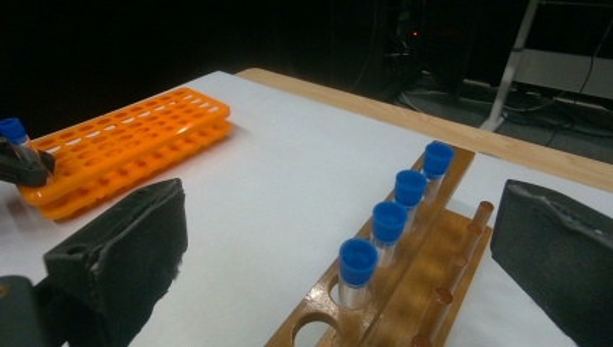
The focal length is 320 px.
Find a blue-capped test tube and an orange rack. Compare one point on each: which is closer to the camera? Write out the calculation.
Blue-capped test tube: at (359, 256), depth ≈ 13.8 cm
Orange rack: at (116, 148), depth ≈ 35.9 cm
Depths: 13.8 < 35.9
Closer: blue-capped test tube
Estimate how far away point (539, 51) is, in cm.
136.1
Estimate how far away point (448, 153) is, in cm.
18.6
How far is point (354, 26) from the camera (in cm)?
148.2
